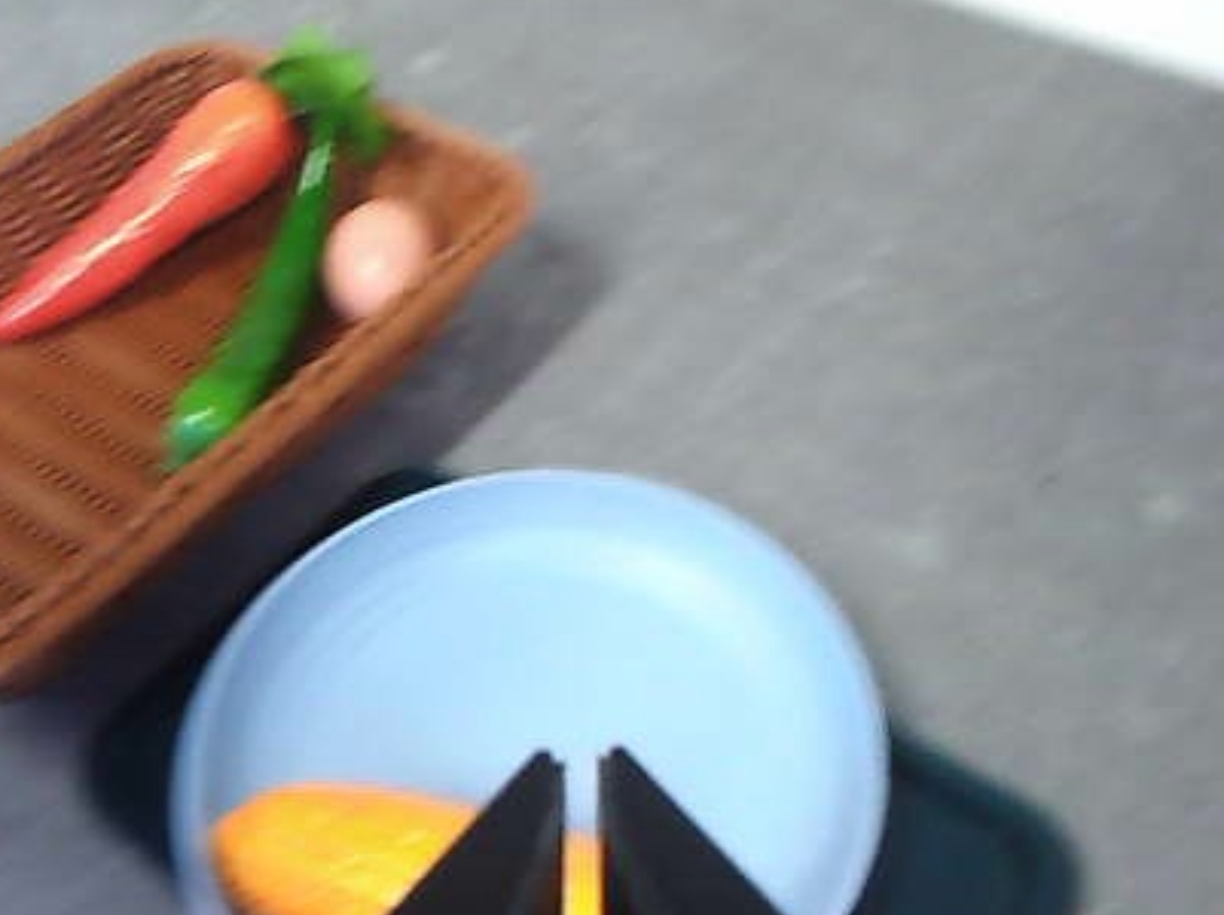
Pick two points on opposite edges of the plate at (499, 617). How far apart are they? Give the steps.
Real size ≈ 20.4 cm
Opposite edges: (175, 770), (874, 681)
Size in pixels = √((874 − 175)² + (770 − 681)²) = 705 px
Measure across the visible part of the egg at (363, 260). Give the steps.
Real size ≈ 4.8 cm
Opposite edges: (326, 292), (419, 214)
Size in pixels = √((419 − 326)² + (292 − 214)²) = 121 px
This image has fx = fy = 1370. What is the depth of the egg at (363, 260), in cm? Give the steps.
Depth = focal length × real size ÷ size in pixels = 1370 × 4.8 ÷ 121 = 54.3 cm
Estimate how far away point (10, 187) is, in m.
0.535
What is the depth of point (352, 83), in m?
0.539
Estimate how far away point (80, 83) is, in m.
0.692
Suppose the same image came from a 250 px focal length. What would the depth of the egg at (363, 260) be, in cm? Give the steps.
Depth = focal length × real size ÷ size in pixels = 250 × 4.8 ÷ 121 = 9.9 cm
